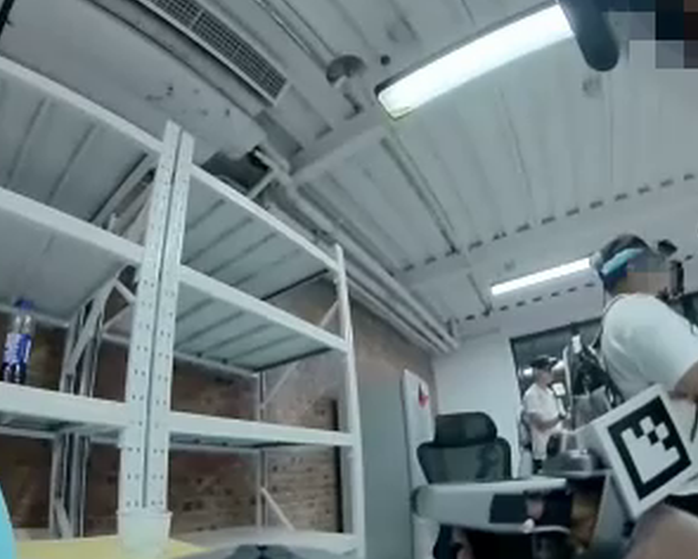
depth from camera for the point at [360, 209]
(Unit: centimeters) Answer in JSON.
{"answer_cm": 308.5}
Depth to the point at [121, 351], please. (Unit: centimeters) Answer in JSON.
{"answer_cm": 127.5}
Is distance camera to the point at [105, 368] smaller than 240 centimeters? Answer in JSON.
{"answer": true}
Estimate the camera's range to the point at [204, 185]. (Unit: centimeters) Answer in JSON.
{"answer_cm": 119.7}
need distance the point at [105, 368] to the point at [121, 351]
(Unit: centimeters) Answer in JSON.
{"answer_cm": 10.8}
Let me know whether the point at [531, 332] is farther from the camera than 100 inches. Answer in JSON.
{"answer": true}
